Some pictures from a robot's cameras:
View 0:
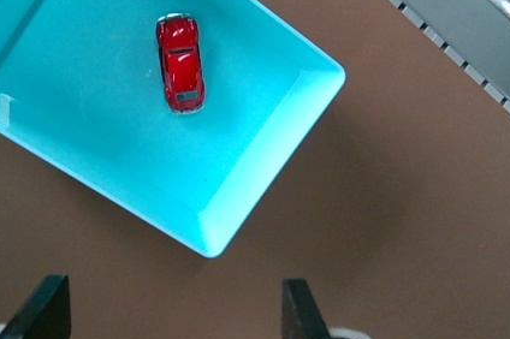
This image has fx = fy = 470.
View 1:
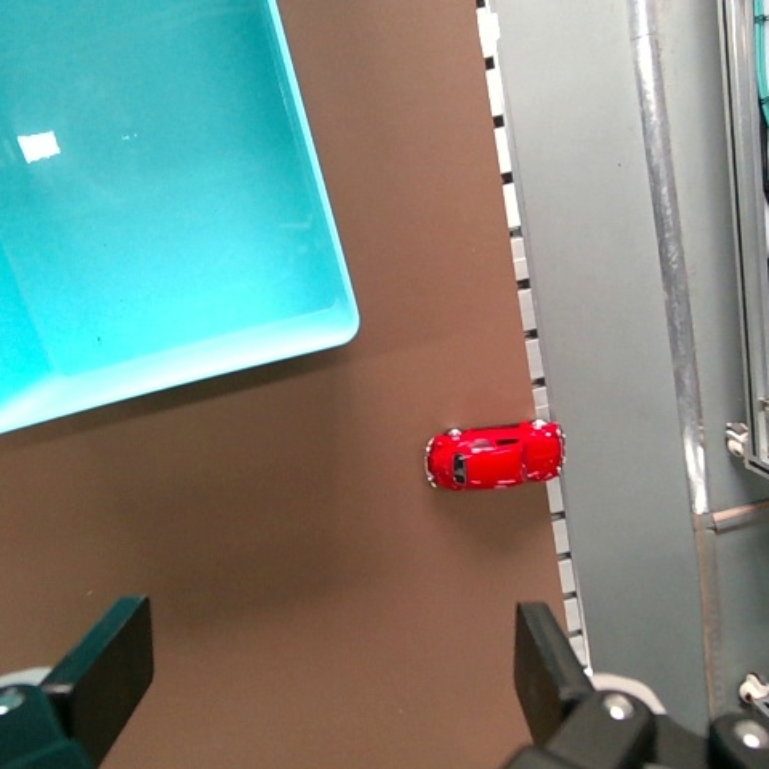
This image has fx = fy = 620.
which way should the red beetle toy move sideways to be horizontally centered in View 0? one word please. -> right
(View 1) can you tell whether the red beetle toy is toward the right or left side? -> right
